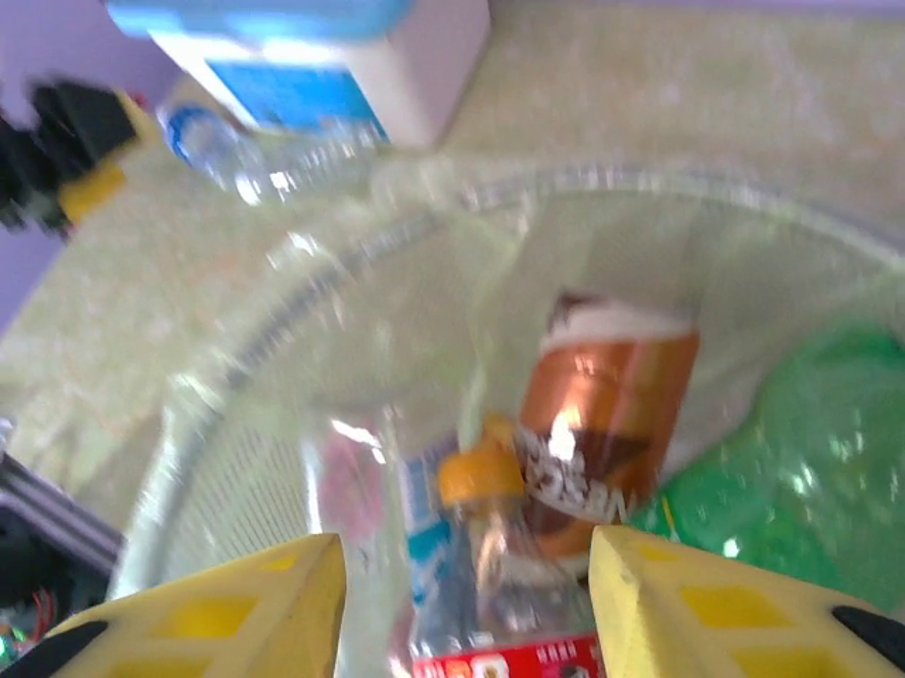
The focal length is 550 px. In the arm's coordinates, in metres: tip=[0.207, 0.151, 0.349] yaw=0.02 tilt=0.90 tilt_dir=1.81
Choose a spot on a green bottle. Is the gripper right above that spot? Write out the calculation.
Green bottle: pixel (799, 495)
Where the gripper would land: (554, 575)
Offset right in the picture ≈ 0.068 m
Offset up in the picture ≈ 0.015 m
Picture right, in the arm's axes = (cos(yaw), sin(yaw)) = (cos(0.02), sin(0.02)) = (1.000, 0.020)
Picture up, in the arm's axes = (-sin(yaw), cos(yaw)) = (-0.020, 1.000)
Move = offset right · picture right + offset up · picture up = 0.068 · (1.000, 0.020) + 0.015 · (-0.020, 1.000) = (0.068, 0.016) m
New position = tip + move = (0.207, 0.151) + (0.068, 0.016) = (0.275, 0.167) m
Length of the move = √(0.068² + 0.016²) = 0.070 m
Lined up (within 0.02 m)? 0.070 ≥ 0.02, so no
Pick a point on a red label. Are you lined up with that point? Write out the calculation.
Red label: pixel (567, 657)
Where the gripper would land: (554, 575)
Offset right in the picture ≈ 0.005 m
Offset up in the picture ≈ -0.023 m
Picture right, in the arm's axes = (cos(yaw), sin(yaw)) = (cos(0.02), sin(0.02)) = (1.000, 0.020)
Picture up, in the arm's axes = (-sin(yaw), cos(yaw)) = (-0.020, 1.000)
Move = offset right · picture right + offset up · picture up = 0.005 · (1.000, 0.020) + (-0.023) · (-0.020, 1.000) = (0.005, -0.023) m
New position = tip + move = (0.207, 0.151) + (0.005, -0.023) = (0.212, 0.128) m
Length of the move = √(0.005² + (-0.023)²) = 0.024 m
Lined up (within 0.02 m)? 0.024 ≥ 0.02, so no
